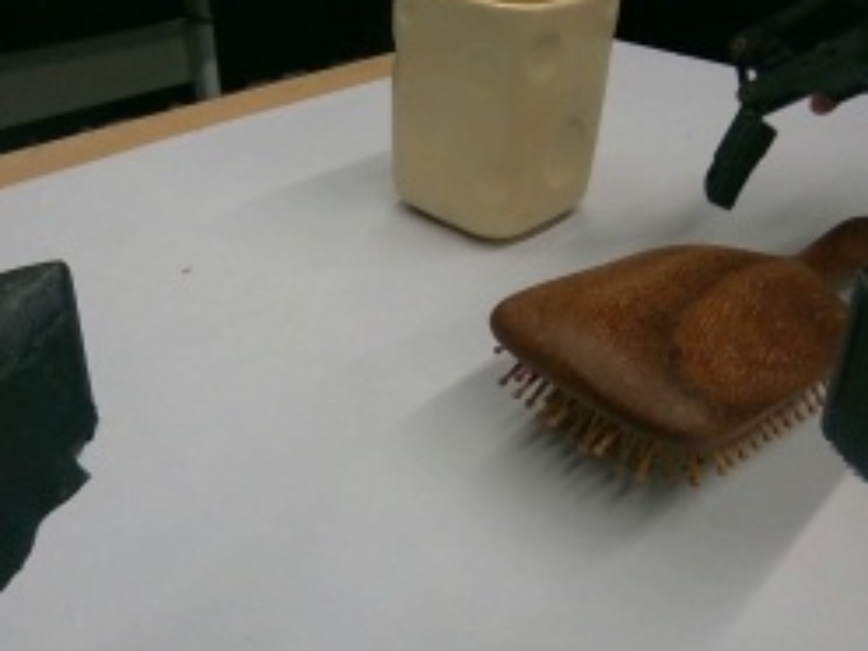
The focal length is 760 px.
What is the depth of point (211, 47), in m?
1.763
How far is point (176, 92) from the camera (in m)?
1.840
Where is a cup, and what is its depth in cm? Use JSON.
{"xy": [502, 96], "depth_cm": 31.9}
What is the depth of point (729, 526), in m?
0.224
